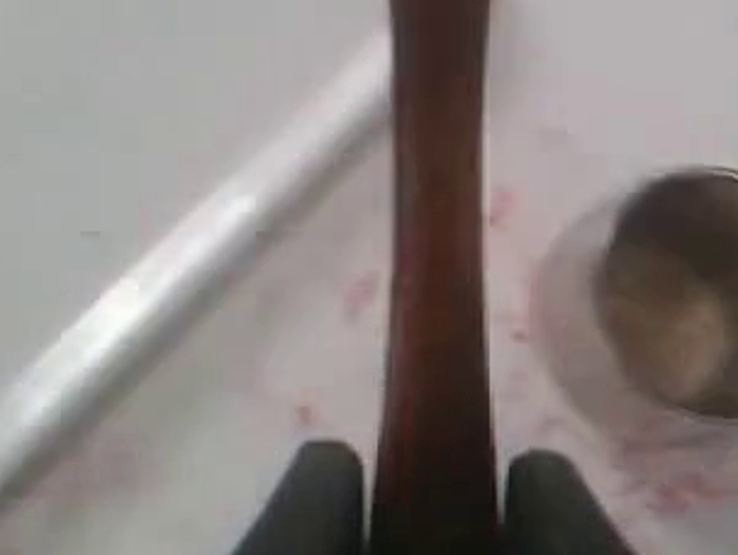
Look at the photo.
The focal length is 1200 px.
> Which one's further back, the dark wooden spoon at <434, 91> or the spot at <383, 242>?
The spot at <383, 242> is further away.
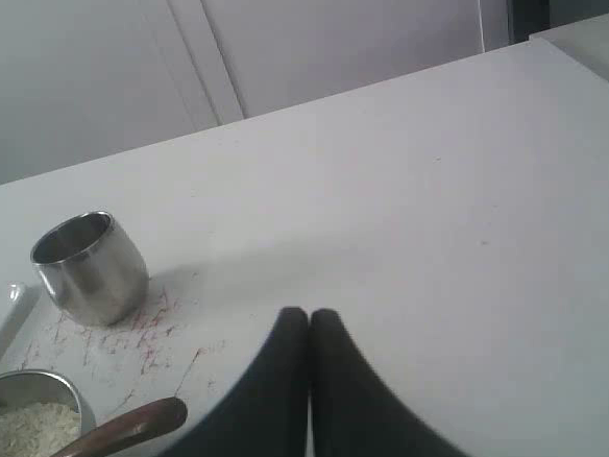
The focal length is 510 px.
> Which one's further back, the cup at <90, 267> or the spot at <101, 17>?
The spot at <101, 17> is further away.
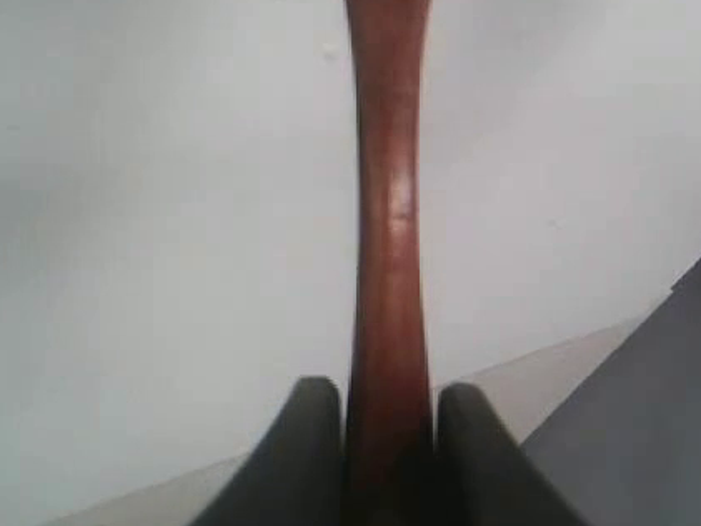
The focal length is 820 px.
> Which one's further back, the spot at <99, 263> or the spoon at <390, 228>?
The spot at <99, 263> is further away.
